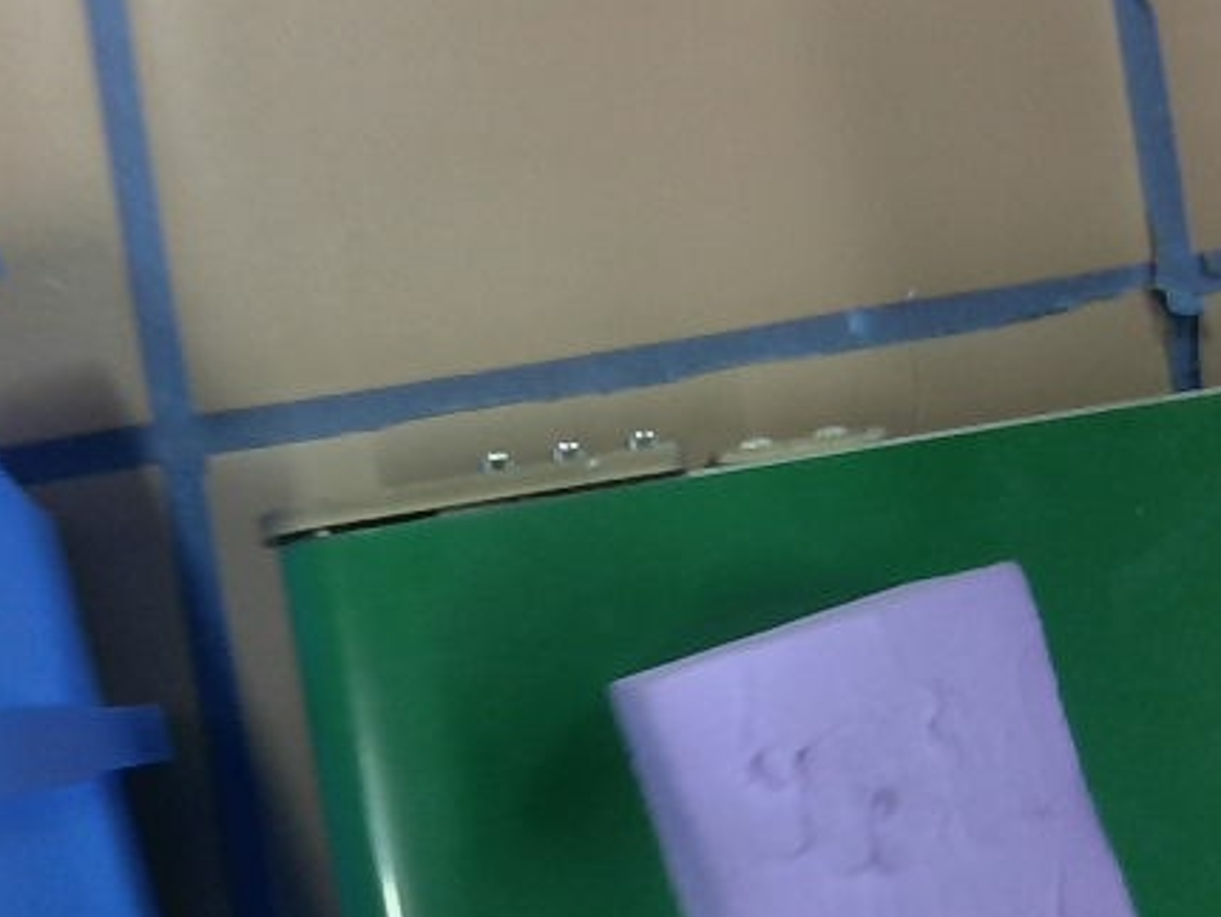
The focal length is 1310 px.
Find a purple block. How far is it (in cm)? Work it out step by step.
Pixel: (878, 810)
Edges: (677, 889), (1077, 753)
Apparent span = sqrt((1077 - 677)**2 + (889 - 753)**2) = 422 px
True span ~ 6.8 cm
Depth = focal length * true span / apparent span = 1310 * 6.8 / 422 = 21.1 cm
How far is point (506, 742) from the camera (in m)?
0.245
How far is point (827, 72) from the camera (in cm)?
31.8
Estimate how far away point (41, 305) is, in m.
0.317
